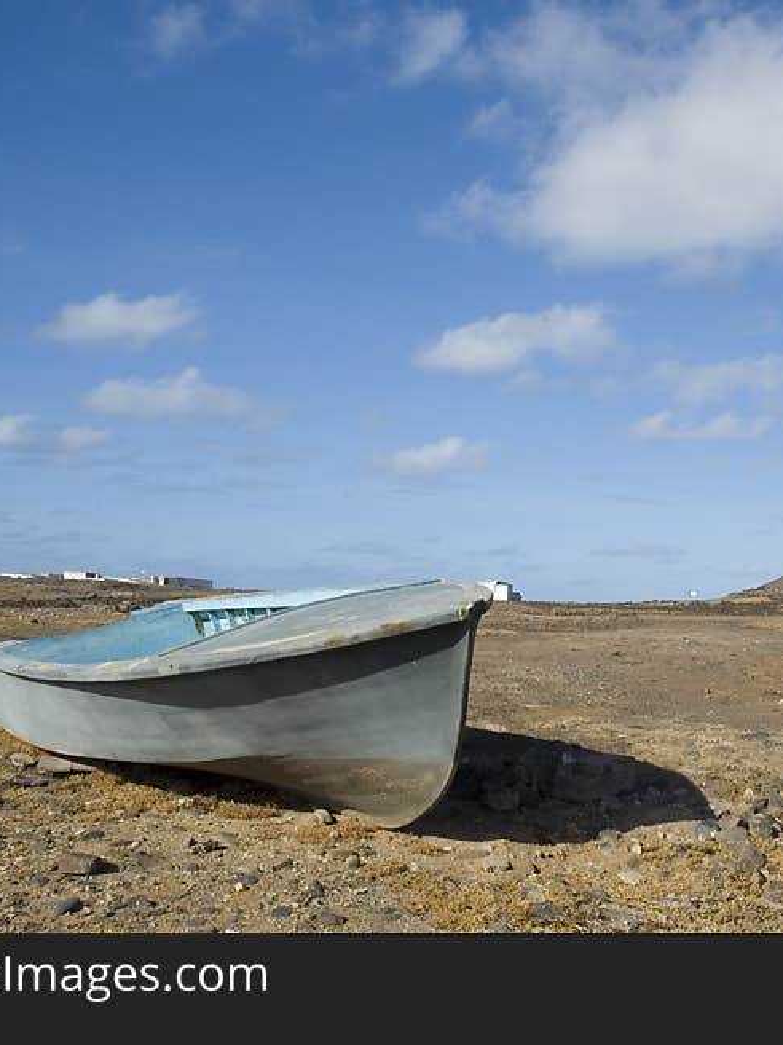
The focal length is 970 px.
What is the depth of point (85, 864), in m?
5.77
